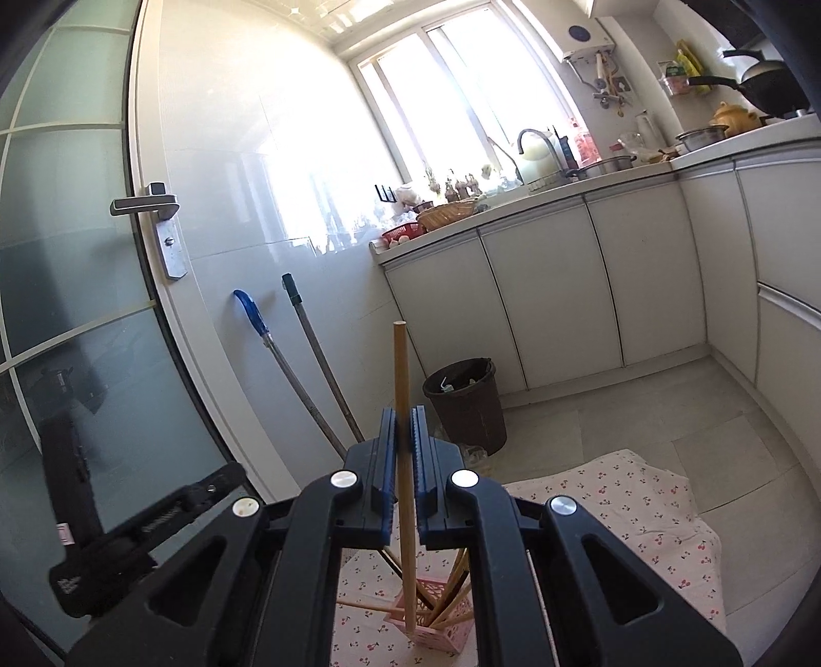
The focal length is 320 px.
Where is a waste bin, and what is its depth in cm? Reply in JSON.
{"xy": [468, 411], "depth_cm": 98.2}
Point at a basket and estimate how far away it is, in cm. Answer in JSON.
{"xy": [446, 214], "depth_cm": 116.2}
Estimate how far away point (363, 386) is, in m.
0.96
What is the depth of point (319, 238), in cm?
93.5
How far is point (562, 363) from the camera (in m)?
1.09
